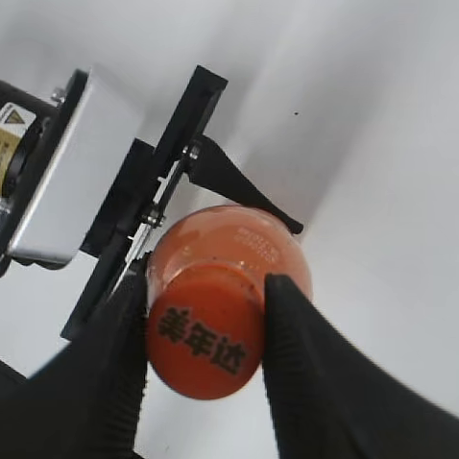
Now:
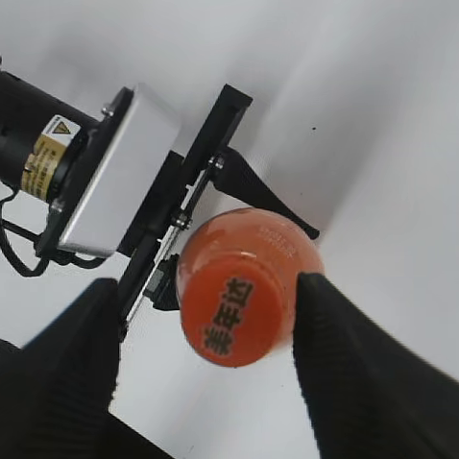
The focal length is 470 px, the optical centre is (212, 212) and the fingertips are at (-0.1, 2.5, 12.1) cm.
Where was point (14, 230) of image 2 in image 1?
out of view
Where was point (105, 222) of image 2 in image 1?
[61, 223]
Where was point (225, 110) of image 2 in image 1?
[198, 94]
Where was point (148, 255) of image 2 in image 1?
[118, 255]
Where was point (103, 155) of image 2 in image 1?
[55, 148]
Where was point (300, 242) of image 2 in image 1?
[283, 243]
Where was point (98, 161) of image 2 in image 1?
[50, 155]
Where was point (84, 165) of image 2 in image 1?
[37, 159]
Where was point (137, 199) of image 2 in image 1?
[99, 196]
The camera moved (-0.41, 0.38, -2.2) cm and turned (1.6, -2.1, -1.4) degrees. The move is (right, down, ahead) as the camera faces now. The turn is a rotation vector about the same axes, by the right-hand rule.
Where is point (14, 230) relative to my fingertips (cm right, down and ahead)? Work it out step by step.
In image 1: out of view, so can't triangulate
Depth by eye ≈ 32.2 cm
Right of the camera ≈ -13.4 cm
Down from the camera ≈ 1.2 cm
Offset = (right, down, depth) - fingertips = (-13.4, 1.2, 32.2) - (-0.1, 2.5, 12.1) = (-13.3, -1.3, 20.1) cm
Between the fingers? no
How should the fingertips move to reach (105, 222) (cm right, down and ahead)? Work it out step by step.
In image 1: (61, 223)
Lens distortion: small
Without the rotation = (61, 223) rotated by (-1.6, 2.1, 1.4) degrees = (79, 233)
Shift in x = 79 - 105 = -26 px
Pixels from centre = 79 - 212 = -133 px
Depth = (focal length × move right - pixels from centre × move ahead) / shift = (470 × (-0.41) - (-133) × (-2.2)) / (-26) = (-192.7 - 292.6) / (-26) = -485.3 / (-26) = 18.7 cm
Right of the camera = (x - centre x) × depth / focal length = (105 - 212) × 18.7 / 470 = -4.3 cm
Down from the camera = (y - centre y) × depth / focal length = (222 - 212) × 18.7 / 470 = 0.4 cm
Offset = (right, down, depth) - fingertips = (-4.3, 0.4, 18.7) - (-0.1, 2.5, 12.1) = (-4.2, -2.1, 6.6) cm
Between the fingers? no
